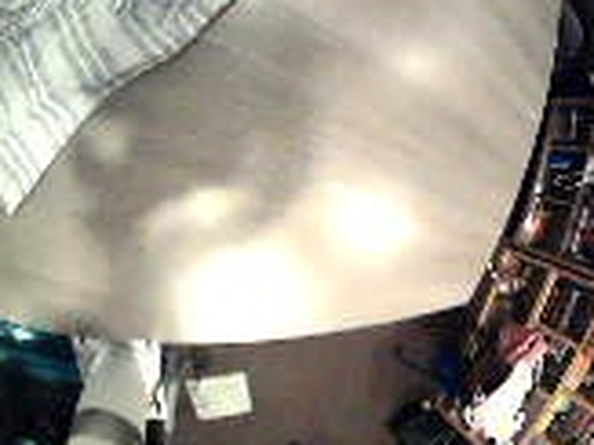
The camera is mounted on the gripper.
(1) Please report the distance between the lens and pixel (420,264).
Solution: 36.9 cm
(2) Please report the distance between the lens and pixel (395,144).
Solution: 30.9 cm
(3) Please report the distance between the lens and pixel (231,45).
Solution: 24.0 cm
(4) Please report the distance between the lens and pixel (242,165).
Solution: 27.4 cm
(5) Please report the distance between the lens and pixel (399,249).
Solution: 35.1 cm
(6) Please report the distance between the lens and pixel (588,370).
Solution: 92.0 cm
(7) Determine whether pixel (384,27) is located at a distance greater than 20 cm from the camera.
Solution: yes
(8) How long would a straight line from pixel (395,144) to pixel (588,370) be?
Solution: 204.1 cm
